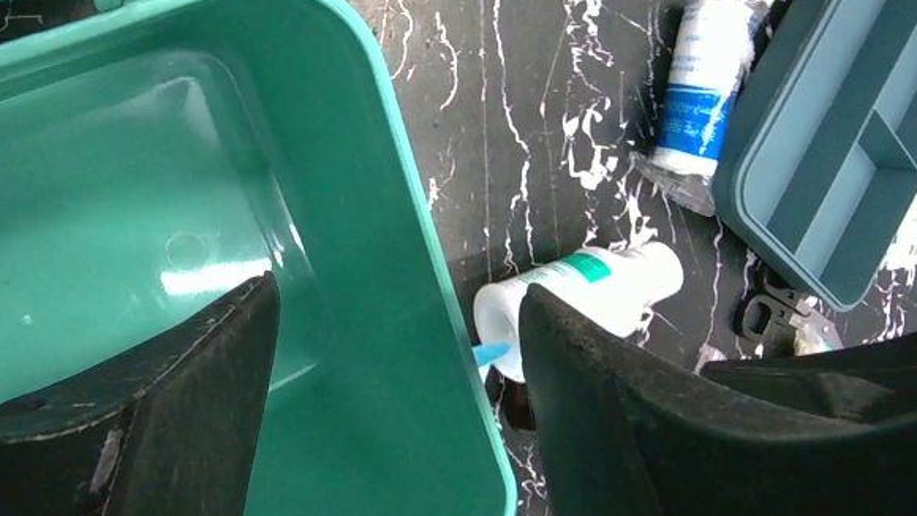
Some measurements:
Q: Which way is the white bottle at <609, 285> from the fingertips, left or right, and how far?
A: It comes to 94 mm right.
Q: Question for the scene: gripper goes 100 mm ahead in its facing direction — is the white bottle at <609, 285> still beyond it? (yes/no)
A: no
